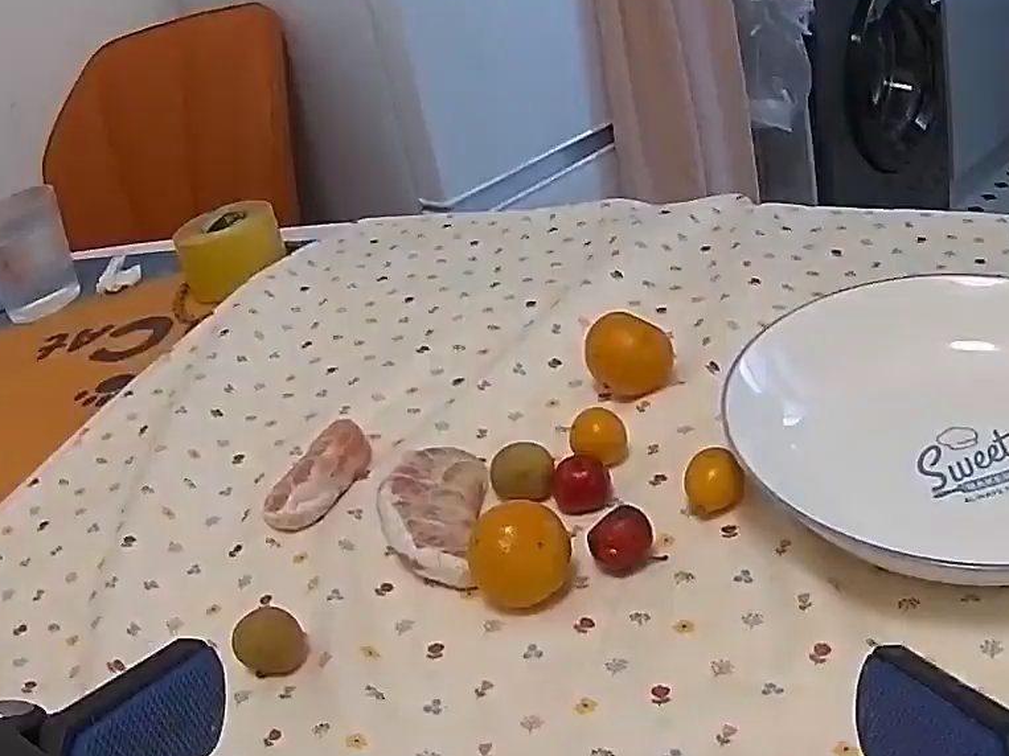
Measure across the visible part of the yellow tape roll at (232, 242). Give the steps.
True span ~ 7.9 cm
Edge pixels: (182, 270), (279, 229)
Span in pixels = sqrt((279 - 182)**2 + (270 - 229)**2) = 105 px
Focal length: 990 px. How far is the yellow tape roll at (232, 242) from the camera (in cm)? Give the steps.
Distance = focal length * true span / span in pixels = 990 * 7.9 / 105 = 74.5 cm
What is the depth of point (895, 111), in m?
1.939
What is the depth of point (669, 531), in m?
0.398
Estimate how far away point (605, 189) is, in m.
1.430
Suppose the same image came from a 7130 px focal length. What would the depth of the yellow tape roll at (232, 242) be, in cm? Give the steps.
Distance = focal length * true span / span in pixels = 7130 * 7.9 / 105 = 536.4 cm
